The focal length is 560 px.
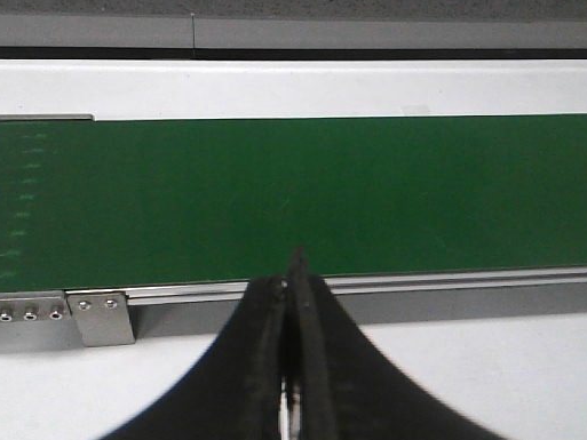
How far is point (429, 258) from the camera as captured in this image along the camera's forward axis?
0.380m

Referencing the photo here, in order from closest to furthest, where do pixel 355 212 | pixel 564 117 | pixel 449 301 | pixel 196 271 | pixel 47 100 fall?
1. pixel 196 271
2. pixel 355 212
3. pixel 449 301
4. pixel 564 117
5. pixel 47 100

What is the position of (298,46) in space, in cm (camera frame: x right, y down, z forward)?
(0.5, -18.9, 60.0)

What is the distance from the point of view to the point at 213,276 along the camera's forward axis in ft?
1.163

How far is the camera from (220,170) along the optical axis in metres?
0.409

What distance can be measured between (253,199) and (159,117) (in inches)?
7.40

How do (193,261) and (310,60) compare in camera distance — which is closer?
(193,261)

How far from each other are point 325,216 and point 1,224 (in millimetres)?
213

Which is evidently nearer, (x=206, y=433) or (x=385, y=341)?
(x=206, y=433)

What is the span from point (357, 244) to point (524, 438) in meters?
0.167

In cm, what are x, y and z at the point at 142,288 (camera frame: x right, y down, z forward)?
(-9.2, 4.2, 34.5)

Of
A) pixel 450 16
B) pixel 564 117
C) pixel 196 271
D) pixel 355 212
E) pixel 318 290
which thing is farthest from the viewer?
pixel 450 16

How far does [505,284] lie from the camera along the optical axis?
388 millimetres

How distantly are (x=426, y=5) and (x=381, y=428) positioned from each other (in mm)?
570

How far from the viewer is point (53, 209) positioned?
373mm

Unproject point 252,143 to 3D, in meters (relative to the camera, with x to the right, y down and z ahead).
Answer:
(-0.032, -0.059, 0.430)

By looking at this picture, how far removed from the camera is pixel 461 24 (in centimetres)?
59.7

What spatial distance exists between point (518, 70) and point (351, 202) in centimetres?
35.4

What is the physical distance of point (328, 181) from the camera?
415 mm

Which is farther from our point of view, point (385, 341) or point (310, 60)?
point (310, 60)

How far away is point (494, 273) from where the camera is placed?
1.246 feet

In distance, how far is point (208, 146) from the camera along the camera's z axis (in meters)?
0.423

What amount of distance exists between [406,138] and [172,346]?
239 millimetres
